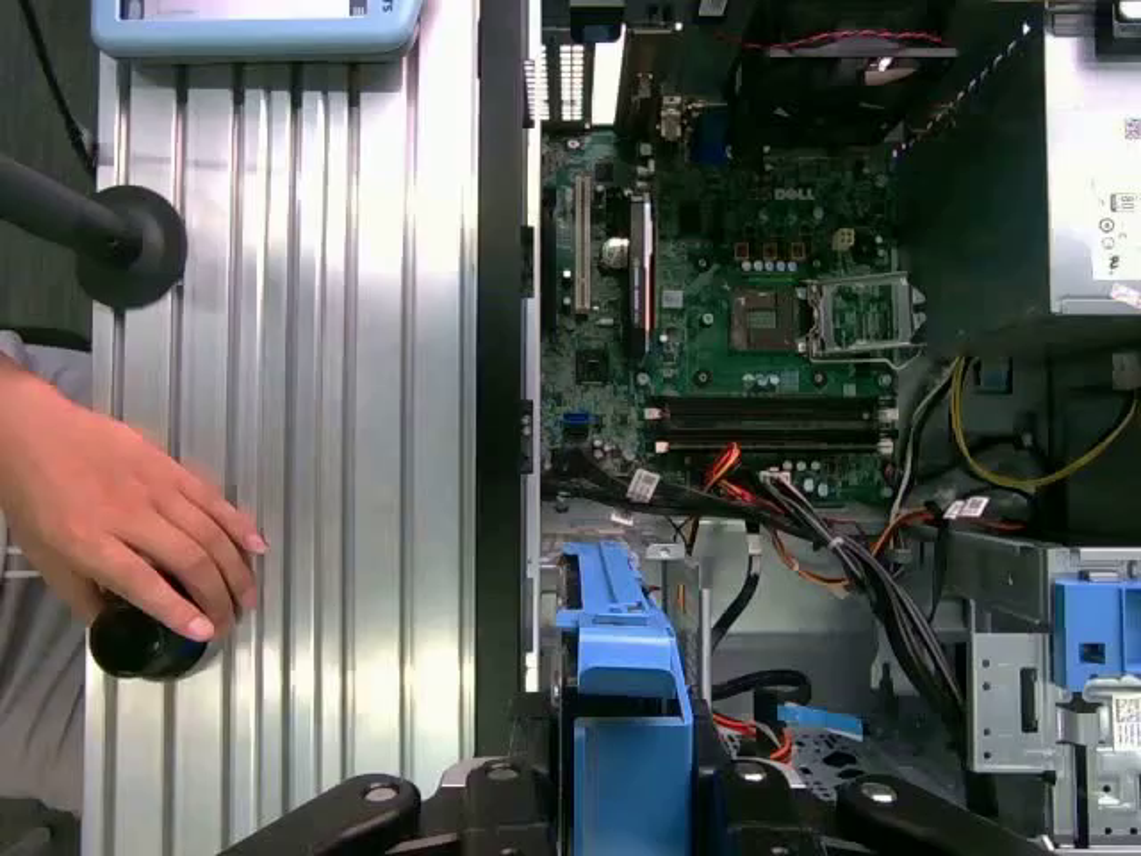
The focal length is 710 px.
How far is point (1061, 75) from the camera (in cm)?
32.6
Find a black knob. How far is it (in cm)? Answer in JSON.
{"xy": [145, 644], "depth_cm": 41.8}
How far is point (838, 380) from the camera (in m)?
0.457
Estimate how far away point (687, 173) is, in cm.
46.1
